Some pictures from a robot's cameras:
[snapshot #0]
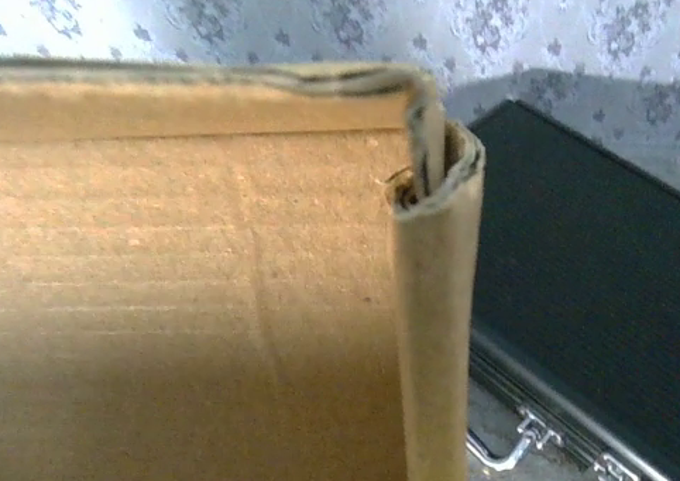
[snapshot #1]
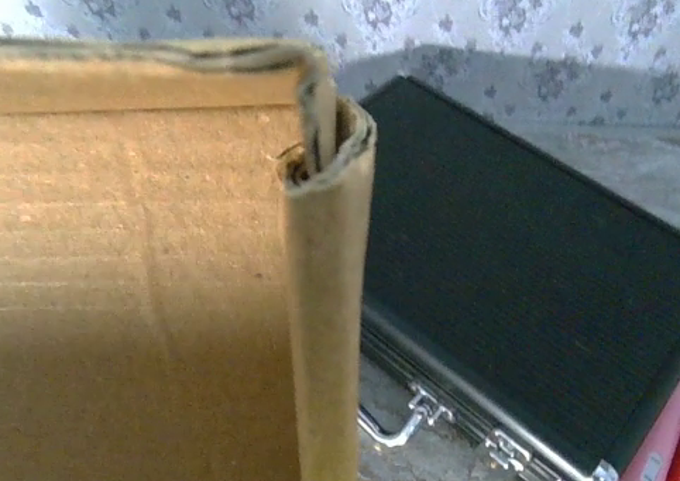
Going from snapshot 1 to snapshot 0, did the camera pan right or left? left
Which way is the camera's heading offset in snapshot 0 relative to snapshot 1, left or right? left
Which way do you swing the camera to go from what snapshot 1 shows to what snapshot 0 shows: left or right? left
